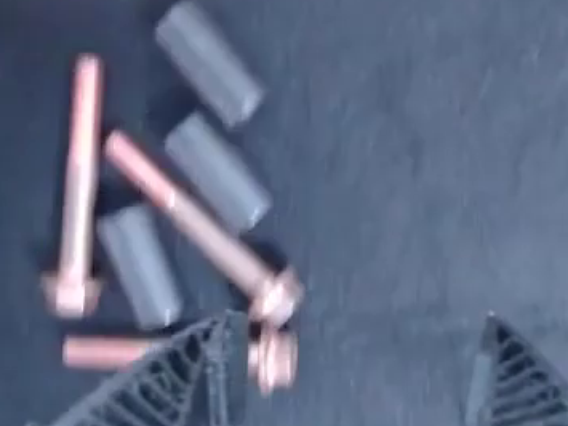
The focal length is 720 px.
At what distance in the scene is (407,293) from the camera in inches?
9.14

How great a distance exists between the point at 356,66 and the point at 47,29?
0.100 m

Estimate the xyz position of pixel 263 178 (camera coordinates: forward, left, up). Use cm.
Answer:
(23.3, 0.7, 1.1)

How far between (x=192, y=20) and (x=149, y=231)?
66mm

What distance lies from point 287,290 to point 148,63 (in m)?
0.085

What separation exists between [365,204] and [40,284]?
11.5cm

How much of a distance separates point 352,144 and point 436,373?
80 mm

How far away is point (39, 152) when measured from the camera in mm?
243

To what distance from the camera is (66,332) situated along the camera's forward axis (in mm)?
249

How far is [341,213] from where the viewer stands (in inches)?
9.12

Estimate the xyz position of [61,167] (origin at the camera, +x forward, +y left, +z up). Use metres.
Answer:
(0.242, 0.074, 0.015)

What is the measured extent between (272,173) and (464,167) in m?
0.061

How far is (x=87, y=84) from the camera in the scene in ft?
0.737

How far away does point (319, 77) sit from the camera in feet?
0.744

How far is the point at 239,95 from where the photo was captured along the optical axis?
213mm

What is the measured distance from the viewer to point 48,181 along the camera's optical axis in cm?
24.3

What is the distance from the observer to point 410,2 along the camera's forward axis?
0.220 m

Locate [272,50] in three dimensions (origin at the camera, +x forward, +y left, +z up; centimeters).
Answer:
(22.7, 0.3, 5.1)
